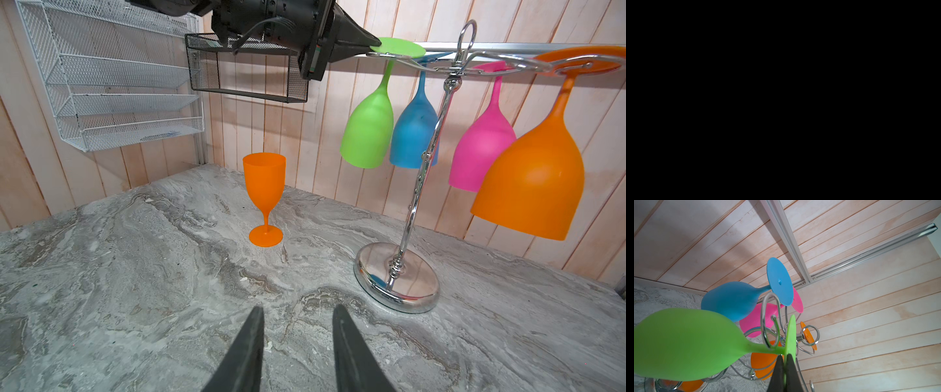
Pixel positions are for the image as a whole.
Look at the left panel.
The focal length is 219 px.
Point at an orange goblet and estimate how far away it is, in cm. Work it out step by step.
Position in the image: (265, 189)
Edges: (264, 153), (264, 247)
Apparent size = 247 - 153 = 94 px
True size: about 18.6 cm
Depth = focal length * true size / apparent size = 219 * 18.6 / 94 = 43.3 cm
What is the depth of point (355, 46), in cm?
27.7
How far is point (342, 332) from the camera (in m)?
0.076
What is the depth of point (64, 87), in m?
0.488
